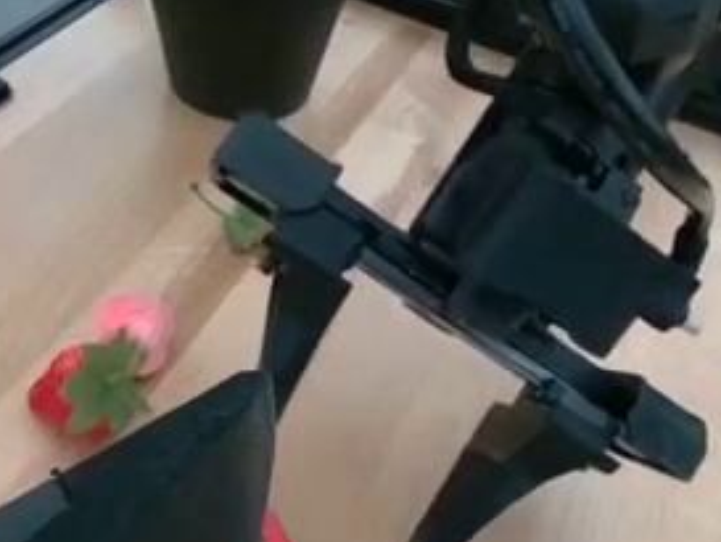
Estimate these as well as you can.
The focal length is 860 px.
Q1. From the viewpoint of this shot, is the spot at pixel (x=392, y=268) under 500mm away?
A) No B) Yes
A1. B

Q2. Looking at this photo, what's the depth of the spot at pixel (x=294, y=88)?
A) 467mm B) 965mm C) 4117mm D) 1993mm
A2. A

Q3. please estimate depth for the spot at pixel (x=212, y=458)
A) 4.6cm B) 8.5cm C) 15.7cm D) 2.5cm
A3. B

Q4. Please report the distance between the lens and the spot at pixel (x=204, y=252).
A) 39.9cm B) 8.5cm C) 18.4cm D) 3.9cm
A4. A

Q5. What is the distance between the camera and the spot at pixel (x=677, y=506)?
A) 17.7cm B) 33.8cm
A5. B

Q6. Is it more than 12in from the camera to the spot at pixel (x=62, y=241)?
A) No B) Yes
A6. B

